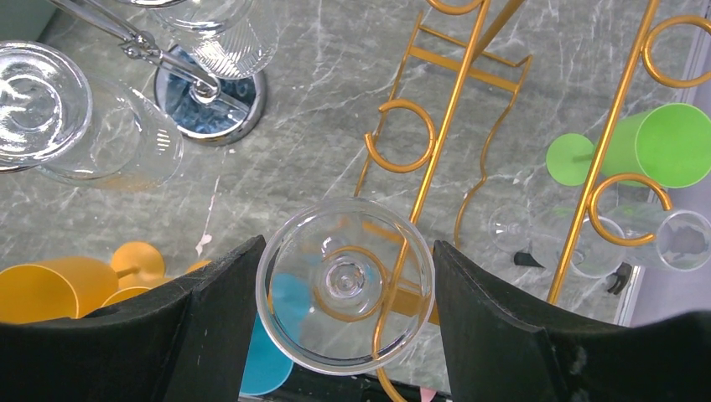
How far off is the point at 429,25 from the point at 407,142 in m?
0.166

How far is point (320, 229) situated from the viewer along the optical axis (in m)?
0.161

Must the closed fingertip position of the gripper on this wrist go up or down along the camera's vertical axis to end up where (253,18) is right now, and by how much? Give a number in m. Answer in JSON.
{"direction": "up", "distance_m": 0.130}

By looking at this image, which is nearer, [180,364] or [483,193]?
[180,364]

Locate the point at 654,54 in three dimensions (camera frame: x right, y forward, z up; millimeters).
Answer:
(419, 516, 208)

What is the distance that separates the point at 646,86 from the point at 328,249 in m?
0.580

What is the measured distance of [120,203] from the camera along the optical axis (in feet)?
1.632

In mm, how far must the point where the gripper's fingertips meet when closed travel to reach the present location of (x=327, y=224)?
16

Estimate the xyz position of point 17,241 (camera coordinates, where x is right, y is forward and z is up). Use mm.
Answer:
(-475, 495, -58)

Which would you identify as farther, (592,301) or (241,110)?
(592,301)

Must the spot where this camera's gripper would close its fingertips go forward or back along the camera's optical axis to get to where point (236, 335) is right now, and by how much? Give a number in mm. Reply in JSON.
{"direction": "back", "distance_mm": 41}

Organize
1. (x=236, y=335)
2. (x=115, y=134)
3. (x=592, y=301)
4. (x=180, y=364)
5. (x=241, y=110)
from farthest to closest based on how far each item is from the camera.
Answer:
(x=592, y=301), (x=241, y=110), (x=115, y=134), (x=236, y=335), (x=180, y=364)

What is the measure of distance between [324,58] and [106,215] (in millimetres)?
371

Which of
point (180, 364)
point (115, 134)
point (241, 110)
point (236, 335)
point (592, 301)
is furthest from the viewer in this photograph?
point (592, 301)

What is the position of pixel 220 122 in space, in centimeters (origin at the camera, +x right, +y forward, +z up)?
(-18.7, 48.0, 10.1)

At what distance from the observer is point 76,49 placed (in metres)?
0.491

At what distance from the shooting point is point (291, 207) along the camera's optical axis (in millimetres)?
505

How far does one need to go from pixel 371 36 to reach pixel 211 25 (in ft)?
1.120

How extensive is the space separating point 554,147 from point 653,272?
0.249 meters

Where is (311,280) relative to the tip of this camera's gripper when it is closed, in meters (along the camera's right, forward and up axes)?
(-0.017, 0.017, -0.019)

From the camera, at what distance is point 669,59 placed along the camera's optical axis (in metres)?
0.517

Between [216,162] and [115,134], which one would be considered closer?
[115,134]

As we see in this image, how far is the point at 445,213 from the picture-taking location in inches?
20.13

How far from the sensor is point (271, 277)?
0.146 m

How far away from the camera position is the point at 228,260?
0.112 metres

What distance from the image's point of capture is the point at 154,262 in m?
0.498

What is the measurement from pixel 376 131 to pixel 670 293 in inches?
18.97
